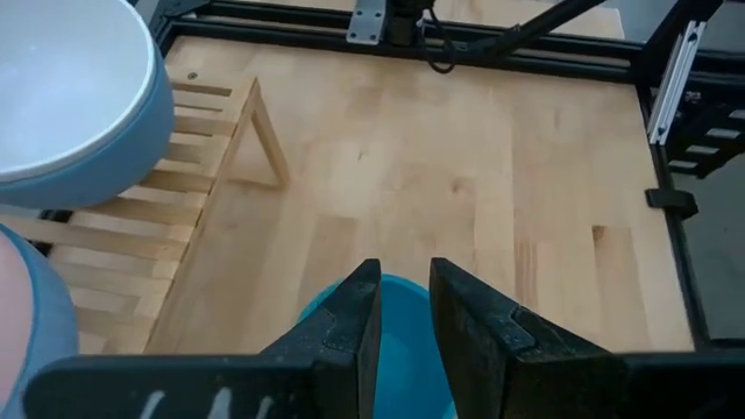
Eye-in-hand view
[request] Which side of the image would the white bowl located at 76,42 move toward on its way to the light blue bowl located at 412,390, the left or the right?
[reply] Right.
[request] Up or down in the image: which way must the light blue bowl located at 412,390 move to reach the white bowl located at 76,42?
[reply] Up.
